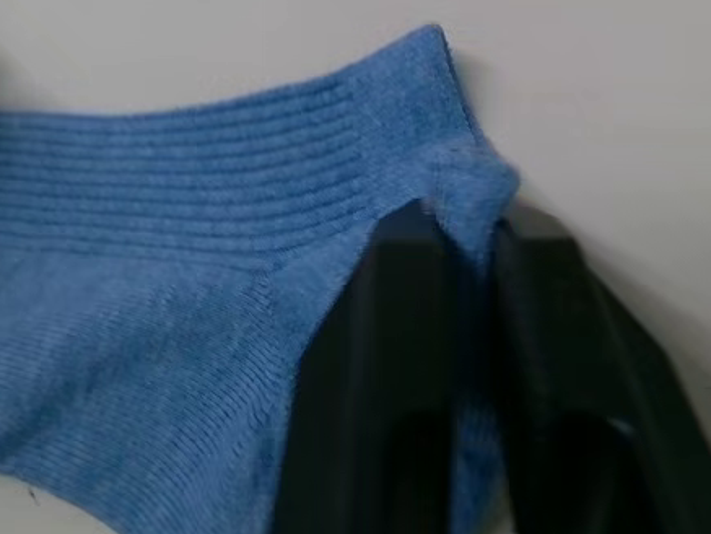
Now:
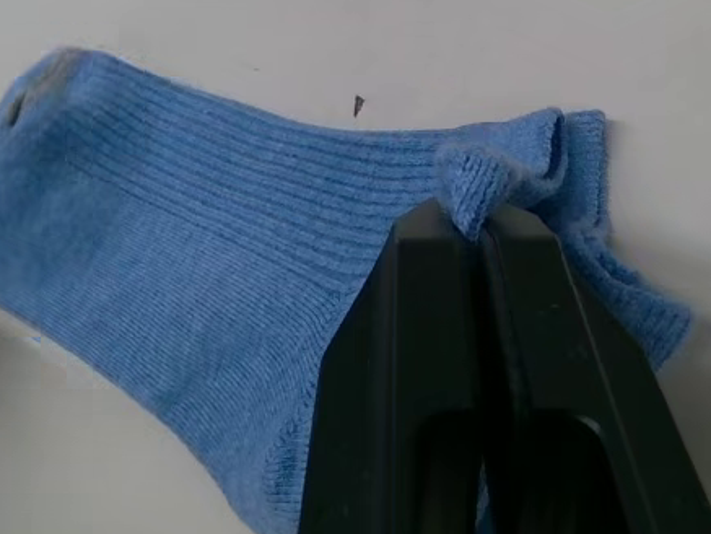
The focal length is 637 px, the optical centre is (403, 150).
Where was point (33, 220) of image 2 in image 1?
out of view
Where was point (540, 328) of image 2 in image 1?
on the gripper
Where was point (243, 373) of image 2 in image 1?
moved
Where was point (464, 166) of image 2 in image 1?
moved
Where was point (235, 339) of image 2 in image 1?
moved
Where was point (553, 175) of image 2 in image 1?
moved
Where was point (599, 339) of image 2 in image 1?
on the gripper
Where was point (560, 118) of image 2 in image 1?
moved
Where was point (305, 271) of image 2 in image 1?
moved
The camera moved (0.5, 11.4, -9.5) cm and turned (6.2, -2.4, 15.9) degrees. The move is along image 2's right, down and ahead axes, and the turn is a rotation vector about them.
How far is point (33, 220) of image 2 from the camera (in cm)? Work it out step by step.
In image 1: out of view, so can't triangulate
Depth by eye ≈ 18.3 cm
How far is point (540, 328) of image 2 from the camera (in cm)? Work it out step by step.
In image 1: it moves with the camera, so can't triangulate
Depth by eye ≈ 6.4 cm
